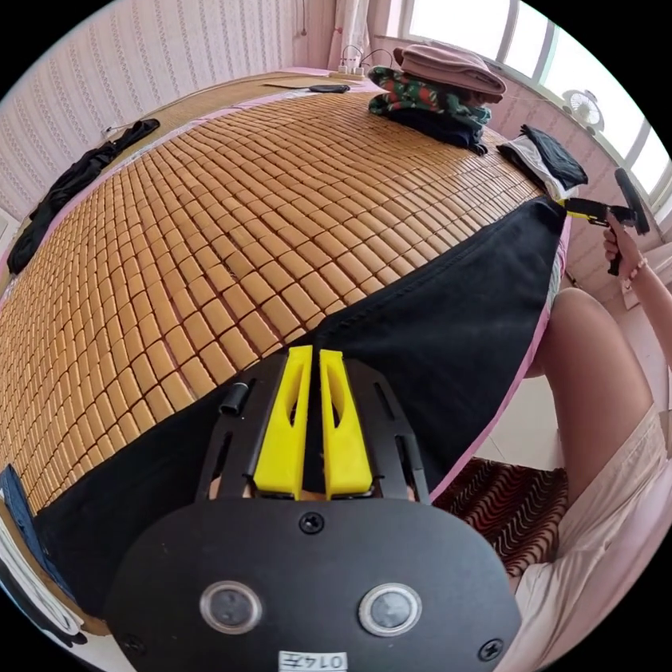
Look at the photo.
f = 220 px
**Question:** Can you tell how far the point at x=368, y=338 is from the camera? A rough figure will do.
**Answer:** Approximately 10 inches.

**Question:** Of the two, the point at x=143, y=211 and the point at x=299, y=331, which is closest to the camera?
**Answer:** I'd say the point at x=299, y=331.

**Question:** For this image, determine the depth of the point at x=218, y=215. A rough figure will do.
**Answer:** Estimated at 13 inches.

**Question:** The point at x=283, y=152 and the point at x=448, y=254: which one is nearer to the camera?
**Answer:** That's the point at x=448, y=254.

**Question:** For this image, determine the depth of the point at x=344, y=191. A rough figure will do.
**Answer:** Its depth is about 15 inches.

